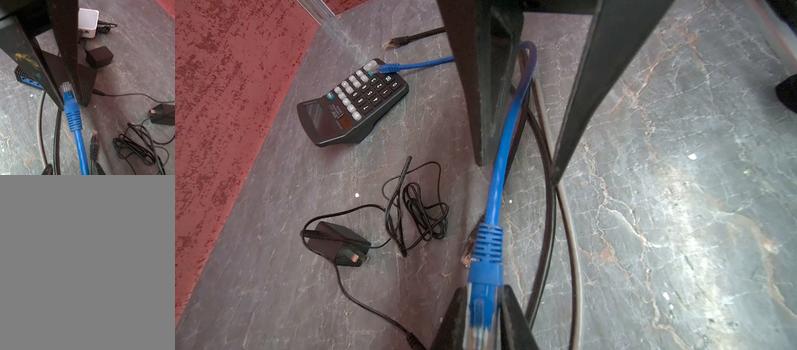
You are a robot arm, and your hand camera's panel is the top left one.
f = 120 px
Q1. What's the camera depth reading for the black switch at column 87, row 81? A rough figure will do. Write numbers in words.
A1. Twenty-two centimetres

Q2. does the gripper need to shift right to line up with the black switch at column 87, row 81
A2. Yes

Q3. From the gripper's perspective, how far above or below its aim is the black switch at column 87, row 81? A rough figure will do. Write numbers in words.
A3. Up two centimetres

